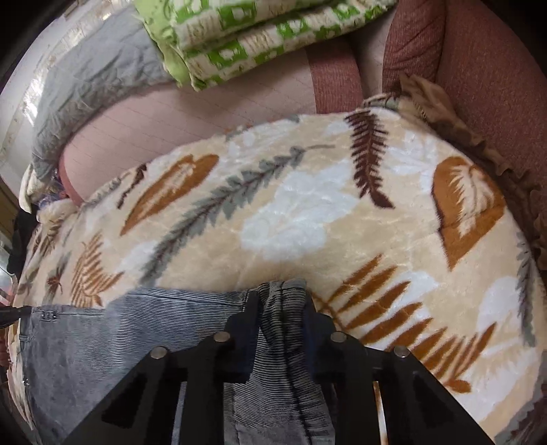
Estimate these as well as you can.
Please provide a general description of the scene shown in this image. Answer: The image shows a close view of several soft furnishings piled together, with a large cream item bearing brown and grey leaf designs in the centre. Behind it are pink and reddish-brown items, a grey one, and folded green and white patterned fabric. A plain grey piece of cloth lies in the foreground, where the dark fingers of a gripper are visible.
Give me the range from the camera to the blanket at [307, 219]. Tell me briefly. Answer: Somewhere near 18.2 centimetres.
distance camera the spot at pixel [221, 297]
Tell me briefly. Answer: Roughly 15.6 centimetres.
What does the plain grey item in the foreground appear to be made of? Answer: Soft woven fabric
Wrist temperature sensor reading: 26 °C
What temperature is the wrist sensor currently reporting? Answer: The wrist sensor is reporting a temperature of 26 °C.
The spot at pixel [296, 190] is how far from the blanket at [307, 219]? Tell me briefly. Answer: It's about 3.8 centimetres.
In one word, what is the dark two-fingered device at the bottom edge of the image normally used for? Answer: Grasping
